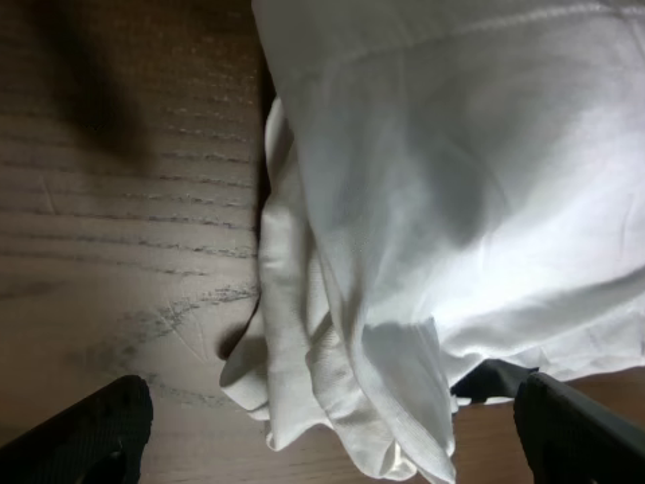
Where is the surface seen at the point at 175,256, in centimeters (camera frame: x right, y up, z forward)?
(-4.9, -0.5, 14.6)

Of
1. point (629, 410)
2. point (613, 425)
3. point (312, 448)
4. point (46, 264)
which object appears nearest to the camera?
point (613, 425)

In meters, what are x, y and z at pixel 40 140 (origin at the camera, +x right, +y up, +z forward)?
(-0.077, 0.028, 0.121)

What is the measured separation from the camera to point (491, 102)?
0.114 m

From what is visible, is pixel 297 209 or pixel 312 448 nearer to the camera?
pixel 297 209

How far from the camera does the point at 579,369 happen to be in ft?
0.665

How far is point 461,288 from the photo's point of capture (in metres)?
0.133

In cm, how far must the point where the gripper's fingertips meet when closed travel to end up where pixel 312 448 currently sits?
13.3

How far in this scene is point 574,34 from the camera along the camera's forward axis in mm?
115

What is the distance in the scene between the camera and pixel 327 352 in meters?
0.131

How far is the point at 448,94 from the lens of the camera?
114mm

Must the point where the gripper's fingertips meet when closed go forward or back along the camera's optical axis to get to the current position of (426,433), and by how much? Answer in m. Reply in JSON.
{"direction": "forward", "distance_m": 0.026}

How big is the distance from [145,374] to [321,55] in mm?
129

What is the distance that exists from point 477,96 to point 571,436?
8.3 cm

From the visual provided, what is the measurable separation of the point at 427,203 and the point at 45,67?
10.5 centimetres

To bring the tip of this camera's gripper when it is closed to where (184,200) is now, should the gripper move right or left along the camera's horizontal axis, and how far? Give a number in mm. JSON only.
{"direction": "left", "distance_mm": 45}

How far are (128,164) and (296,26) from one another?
0.062 meters

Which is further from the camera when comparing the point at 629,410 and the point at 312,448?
the point at 629,410

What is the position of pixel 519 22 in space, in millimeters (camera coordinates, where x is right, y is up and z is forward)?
(53, 59, 114)

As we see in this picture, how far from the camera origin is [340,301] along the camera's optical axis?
0.370 feet

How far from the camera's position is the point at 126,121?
0.124 metres

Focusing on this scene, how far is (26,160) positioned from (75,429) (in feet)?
0.280

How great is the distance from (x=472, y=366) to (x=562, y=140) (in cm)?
9.1

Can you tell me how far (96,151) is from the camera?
0.125 meters

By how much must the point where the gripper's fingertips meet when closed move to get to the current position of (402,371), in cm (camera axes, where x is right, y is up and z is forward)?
(2.1, -0.3, 2.7)

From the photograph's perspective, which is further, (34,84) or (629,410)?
(629,410)

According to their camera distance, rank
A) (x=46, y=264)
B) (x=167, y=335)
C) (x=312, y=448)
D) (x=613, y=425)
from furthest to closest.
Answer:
(x=312, y=448) → (x=167, y=335) → (x=46, y=264) → (x=613, y=425)
